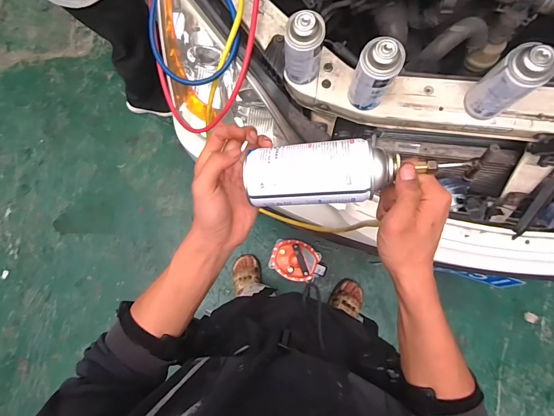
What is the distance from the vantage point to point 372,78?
0.556 m

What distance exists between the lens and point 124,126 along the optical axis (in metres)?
1.533

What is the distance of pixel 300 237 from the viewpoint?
4.987ft

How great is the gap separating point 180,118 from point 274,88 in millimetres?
280

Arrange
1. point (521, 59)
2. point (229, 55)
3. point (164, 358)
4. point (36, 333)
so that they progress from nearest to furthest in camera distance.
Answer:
point (164, 358)
point (521, 59)
point (229, 55)
point (36, 333)

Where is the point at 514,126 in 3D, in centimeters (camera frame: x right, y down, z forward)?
(41.2, -14.2, 64.6)

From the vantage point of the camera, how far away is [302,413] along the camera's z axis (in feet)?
1.075

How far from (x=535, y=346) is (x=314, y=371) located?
1.583 metres

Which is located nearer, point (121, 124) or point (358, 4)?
point (358, 4)

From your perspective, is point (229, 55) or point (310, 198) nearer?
point (310, 198)

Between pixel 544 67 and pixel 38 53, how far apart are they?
1986 millimetres

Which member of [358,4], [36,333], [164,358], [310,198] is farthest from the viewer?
[36,333]

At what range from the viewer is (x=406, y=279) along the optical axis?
36.6 cm

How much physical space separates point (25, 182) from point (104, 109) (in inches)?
20.09

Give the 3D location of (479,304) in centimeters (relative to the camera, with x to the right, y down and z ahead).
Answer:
(81.9, 39.5, 149.1)

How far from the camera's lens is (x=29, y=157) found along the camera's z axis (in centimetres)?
150.6

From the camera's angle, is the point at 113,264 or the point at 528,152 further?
the point at 113,264

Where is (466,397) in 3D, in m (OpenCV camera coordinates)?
(0.198, 0.201, 0.386)

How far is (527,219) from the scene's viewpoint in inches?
30.98

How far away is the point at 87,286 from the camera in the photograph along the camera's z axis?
4.919ft

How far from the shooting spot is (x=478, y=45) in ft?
2.804

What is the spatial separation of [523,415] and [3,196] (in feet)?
8.012

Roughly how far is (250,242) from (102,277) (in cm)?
71.1
